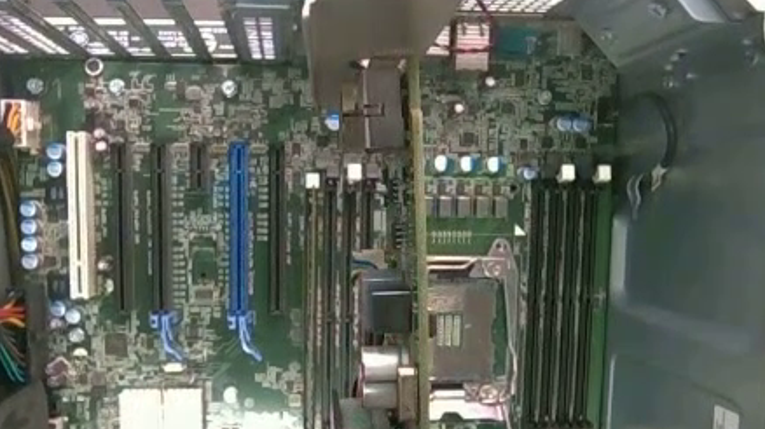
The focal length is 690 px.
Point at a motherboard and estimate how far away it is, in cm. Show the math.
Location: (205, 231)
Opposite edges: (50, 322), (604, 285)
Size in pixels = sqrt((604 - 50)^2 + (322 - 285)^2) = 555 px
True size ≈ 30.3 cm
Depth = focal length * true size / size in pixels = 690 * 30.3 / 555 = 37.7 cm
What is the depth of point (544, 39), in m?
0.359
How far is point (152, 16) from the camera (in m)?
0.277
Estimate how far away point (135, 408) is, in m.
0.370
